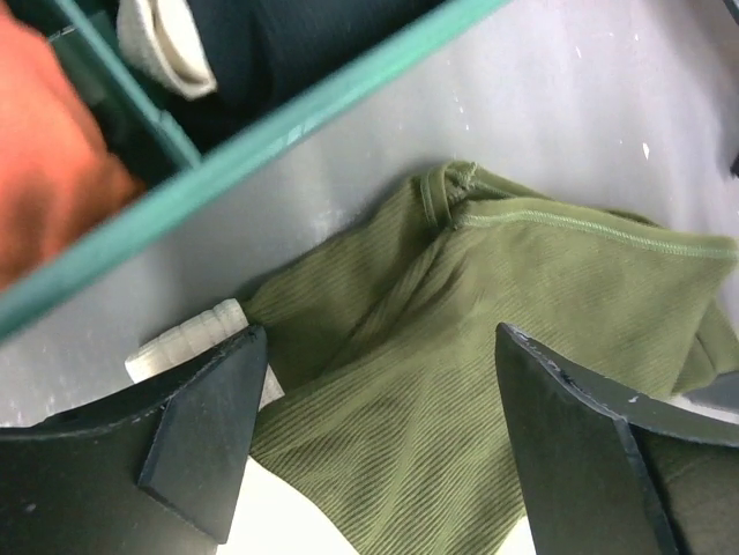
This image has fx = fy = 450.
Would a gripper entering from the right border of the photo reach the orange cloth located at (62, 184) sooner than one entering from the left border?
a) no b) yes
a
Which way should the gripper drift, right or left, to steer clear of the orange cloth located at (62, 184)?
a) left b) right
b
